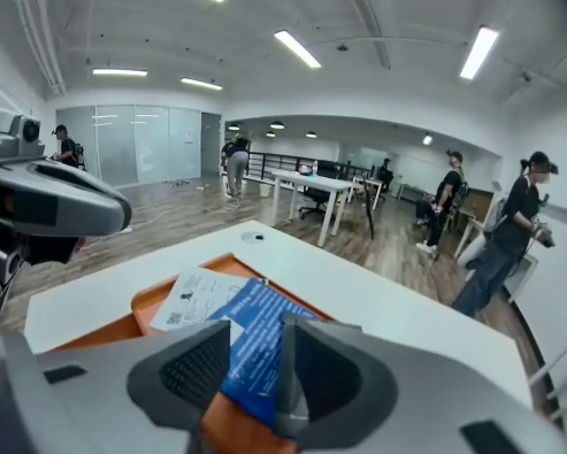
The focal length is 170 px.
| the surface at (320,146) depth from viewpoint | 5.40 m |
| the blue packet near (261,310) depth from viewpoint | 0.14 m |
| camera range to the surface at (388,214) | 4.17 m |
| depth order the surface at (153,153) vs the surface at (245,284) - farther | the surface at (153,153) |
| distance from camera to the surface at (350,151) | 5.44 m |
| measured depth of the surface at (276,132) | 5.76 m |
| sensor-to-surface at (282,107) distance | 4.41 m |
